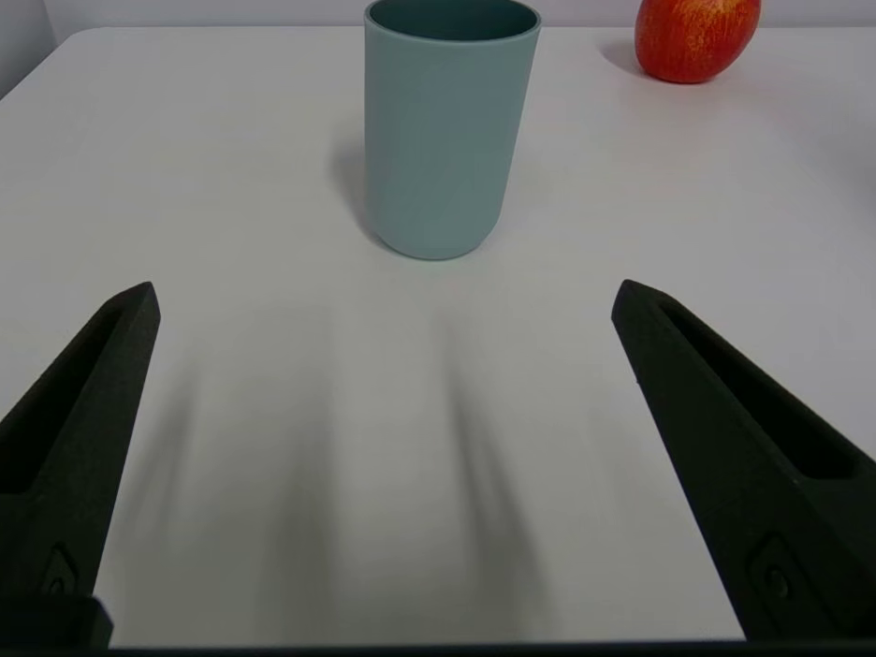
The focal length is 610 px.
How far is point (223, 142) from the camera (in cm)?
39.1
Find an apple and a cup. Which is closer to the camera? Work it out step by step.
Apple: pixel (696, 28), depth ≈ 42.5 cm
Cup: pixel (450, 122), depth ≈ 24.0 cm
Compare the depths: 24.0 < 42.5
Closer to the camera: cup
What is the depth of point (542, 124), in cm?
40.9
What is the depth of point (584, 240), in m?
0.306
